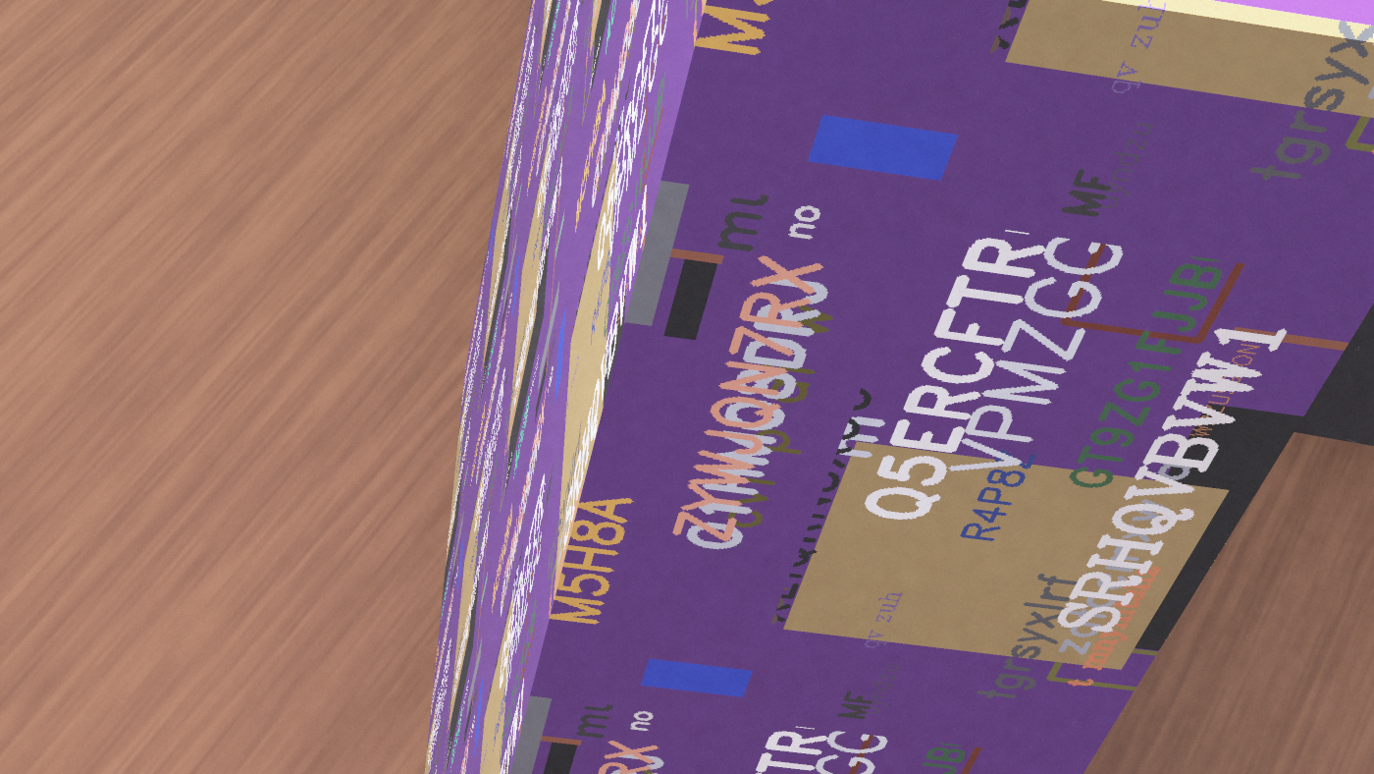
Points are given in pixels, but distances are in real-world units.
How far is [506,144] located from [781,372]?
0.26 meters

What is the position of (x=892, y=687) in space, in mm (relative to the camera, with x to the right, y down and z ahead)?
(19, 28, 232)

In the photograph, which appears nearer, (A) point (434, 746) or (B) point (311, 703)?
(A) point (434, 746)

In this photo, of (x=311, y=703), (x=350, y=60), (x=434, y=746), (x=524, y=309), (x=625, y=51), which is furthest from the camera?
(x=350, y=60)

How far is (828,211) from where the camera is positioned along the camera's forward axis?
18.1 centimetres

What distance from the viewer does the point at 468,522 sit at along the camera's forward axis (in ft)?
1.32

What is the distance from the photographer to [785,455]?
0.20 m

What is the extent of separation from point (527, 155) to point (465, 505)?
0.251 feet

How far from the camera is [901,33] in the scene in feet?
0.55

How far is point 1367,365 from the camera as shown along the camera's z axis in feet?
1.69

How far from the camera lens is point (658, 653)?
0.748 feet

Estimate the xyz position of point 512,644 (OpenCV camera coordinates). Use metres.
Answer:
(-0.019, 0.028, 0.266)

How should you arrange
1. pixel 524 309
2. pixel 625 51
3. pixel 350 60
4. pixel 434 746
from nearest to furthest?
pixel 625 51 → pixel 524 309 → pixel 434 746 → pixel 350 60

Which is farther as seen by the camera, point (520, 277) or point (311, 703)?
point (311, 703)

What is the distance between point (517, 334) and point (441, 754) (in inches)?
3.51

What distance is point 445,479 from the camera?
19.06 inches

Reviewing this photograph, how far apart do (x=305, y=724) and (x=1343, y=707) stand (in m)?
0.20

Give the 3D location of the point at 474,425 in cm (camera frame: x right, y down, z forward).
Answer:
(-3.7, 0.7, 42.6)

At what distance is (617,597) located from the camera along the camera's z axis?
221 mm

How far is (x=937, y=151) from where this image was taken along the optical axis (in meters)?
0.18

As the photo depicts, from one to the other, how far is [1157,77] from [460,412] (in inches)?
13.22

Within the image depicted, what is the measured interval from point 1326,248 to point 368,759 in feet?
0.95

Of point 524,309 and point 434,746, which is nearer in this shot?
point 524,309
